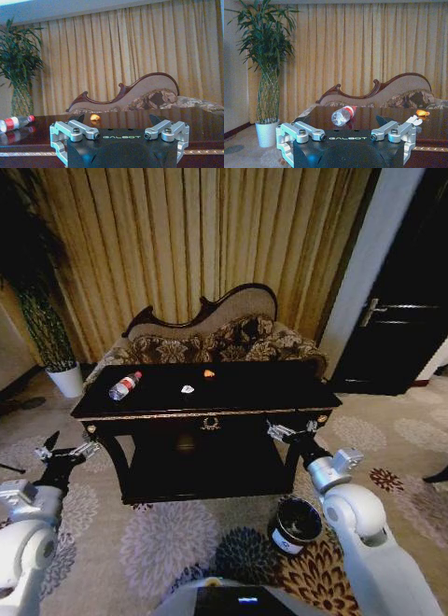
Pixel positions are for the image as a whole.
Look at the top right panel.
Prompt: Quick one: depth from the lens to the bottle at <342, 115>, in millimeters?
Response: Depth: 560mm.

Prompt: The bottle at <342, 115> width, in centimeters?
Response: Close to 6.7cm.

